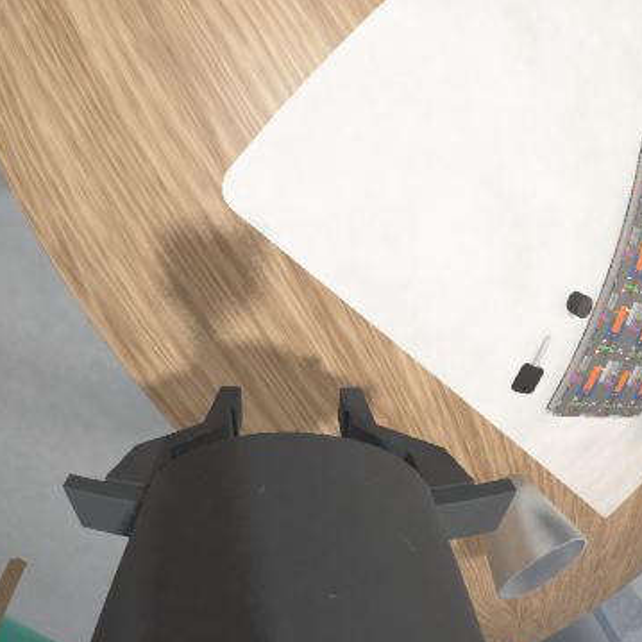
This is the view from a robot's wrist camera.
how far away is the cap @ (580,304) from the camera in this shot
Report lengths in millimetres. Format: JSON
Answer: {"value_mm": 218}
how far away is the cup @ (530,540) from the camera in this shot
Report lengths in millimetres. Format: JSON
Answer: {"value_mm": 226}
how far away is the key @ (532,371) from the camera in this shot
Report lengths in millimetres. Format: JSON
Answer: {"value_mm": 244}
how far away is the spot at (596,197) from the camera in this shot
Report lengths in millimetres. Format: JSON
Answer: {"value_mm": 203}
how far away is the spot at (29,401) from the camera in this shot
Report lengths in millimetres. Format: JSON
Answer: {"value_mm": 1131}
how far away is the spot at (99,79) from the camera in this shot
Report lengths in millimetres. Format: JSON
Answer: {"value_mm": 142}
